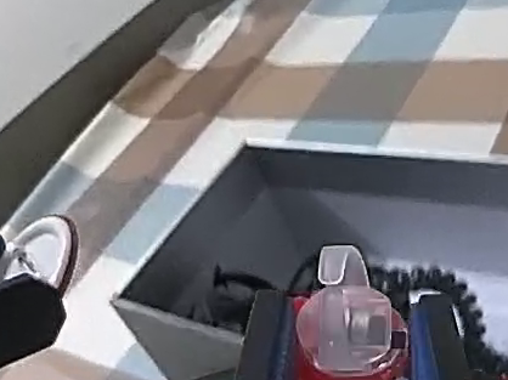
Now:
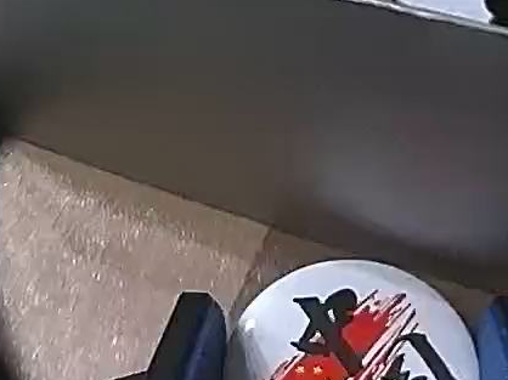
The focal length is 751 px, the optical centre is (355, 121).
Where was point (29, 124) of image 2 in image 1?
out of view
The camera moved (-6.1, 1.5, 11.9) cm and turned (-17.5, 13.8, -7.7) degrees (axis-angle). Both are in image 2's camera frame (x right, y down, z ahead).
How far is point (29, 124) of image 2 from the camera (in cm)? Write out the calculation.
Match in image 1: out of view, so can't triangulate
Estimated depth ≈ 15.2 cm
